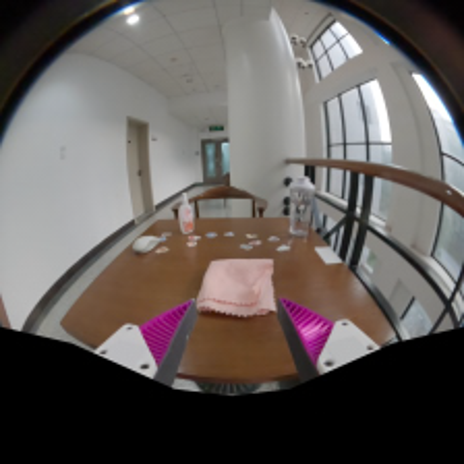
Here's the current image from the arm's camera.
<question>Would you say the pale pink towel is wider than 82 mm?</question>
<answer>Yes</answer>
<question>Camera-to-pale pink towel range?</question>
<answer>367 mm</answer>
